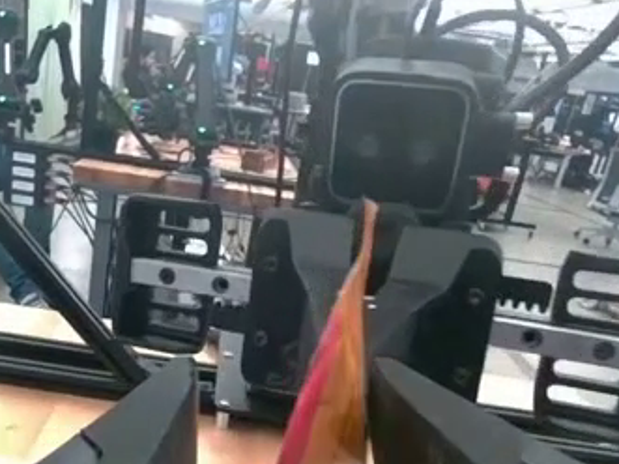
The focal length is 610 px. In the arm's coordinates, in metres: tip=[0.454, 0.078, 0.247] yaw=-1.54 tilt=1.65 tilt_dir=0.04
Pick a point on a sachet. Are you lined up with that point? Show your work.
Sachet: at (322, 405)
Where the gripper would land, going straight down: below the picture
Gap right in the picture ≈ 0.005 m
Gap up in the picture ≈ -0.011 m (as if seen from straight overhead; perspective puts the point's pixel above the landing spot)
Picture right, in the arm's axes = (cos(yaw), sin(yaw)) = (cos(-1.54), sin(-1.54)) = (0.031, -1.000)
Picture up, in the arm's axes = (-sin(yaw), cos(yaw)) = (1.000, 0.031)
Move = gap right × picture right + gap up × picture up = 0.005 × (0.031, -1.000) + (-0.011) × (1.000, 0.031) = (-0.011, -0.005) m
Target = tip + move = (0.454, 0.078) + (-0.011, -0.005) = (0.443, 0.073) m
Distance to move = √((-0.011)² + (-0.005)²) = 0.012 m
Lined up (within 0.02 m)? 0.012 < 0.02, so yes
